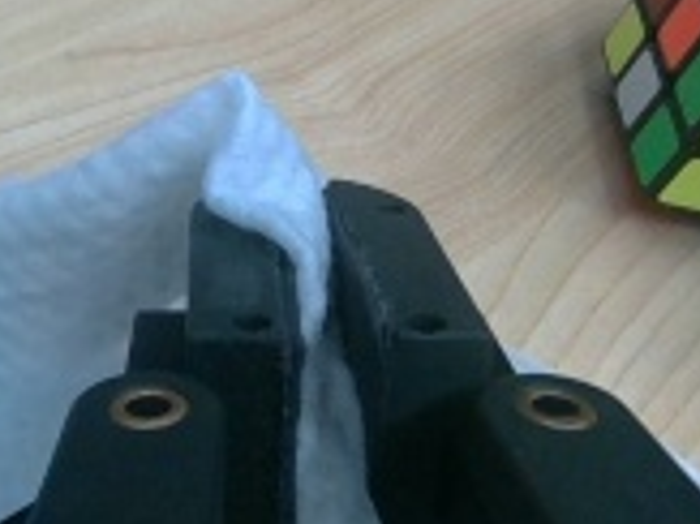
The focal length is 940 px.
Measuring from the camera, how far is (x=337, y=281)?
3.83 inches

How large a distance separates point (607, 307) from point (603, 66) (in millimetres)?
84

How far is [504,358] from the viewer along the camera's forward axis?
84mm

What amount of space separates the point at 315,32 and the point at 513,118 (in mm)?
55

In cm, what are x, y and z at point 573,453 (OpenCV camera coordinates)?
(1.6, 1.4, 7.0)

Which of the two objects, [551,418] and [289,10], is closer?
[551,418]

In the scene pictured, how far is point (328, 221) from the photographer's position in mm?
102

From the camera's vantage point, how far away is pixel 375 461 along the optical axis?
82mm

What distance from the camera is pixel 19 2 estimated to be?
0.216 meters

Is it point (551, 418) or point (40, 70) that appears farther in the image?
point (40, 70)

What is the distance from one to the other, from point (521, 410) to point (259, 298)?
25 mm

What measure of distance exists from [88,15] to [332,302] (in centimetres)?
15.3

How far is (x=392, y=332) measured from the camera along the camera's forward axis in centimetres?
8.0

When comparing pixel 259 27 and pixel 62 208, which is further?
pixel 259 27

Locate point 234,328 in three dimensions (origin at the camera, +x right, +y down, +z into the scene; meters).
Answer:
(-0.010, 0.006, 0.079)

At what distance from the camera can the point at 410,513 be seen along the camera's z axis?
0.272 feet

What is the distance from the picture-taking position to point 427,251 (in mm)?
95

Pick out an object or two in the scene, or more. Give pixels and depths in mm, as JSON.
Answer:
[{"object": "white wipe", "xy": [75, 298], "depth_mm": 115}]
